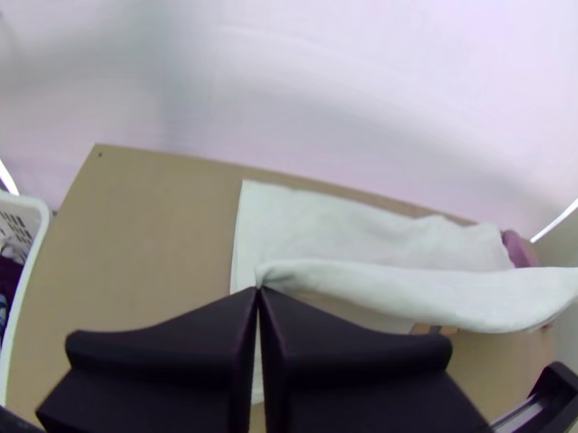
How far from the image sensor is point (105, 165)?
1.221 ft

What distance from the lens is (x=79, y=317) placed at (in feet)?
0.808

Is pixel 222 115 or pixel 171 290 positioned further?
pixel 222 115

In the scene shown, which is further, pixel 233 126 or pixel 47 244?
pixel 233 126

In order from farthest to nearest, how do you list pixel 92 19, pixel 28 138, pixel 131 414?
pixel 28 138 > pixel 92 19 > pixel 131 414

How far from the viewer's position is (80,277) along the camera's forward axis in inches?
10.73

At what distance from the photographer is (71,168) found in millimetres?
483

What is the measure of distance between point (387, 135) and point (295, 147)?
0.167 m

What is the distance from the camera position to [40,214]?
11.90 inches

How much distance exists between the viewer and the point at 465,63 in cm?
32.7

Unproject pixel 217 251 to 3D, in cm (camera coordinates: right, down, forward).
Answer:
(-9.3, 4.6, 35.4)

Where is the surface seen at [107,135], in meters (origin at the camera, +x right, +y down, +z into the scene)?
(-0.340, -0.158, 0.430)

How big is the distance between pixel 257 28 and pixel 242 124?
0.562ft

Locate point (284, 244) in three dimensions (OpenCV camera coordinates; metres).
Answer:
(-0.006, 0.040, 0.390)

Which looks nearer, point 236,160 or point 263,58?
point 263,58

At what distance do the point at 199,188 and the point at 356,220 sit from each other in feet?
0.841

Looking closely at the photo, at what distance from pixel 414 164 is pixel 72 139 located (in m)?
0.698

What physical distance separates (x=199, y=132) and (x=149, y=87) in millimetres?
122

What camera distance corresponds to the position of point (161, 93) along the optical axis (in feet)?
1.236

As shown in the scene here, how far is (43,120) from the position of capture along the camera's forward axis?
1.201 ft

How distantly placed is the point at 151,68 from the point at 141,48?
0.038 meters

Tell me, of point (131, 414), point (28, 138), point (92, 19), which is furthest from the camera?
point (28, 138)

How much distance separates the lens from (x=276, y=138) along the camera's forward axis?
1.530ft
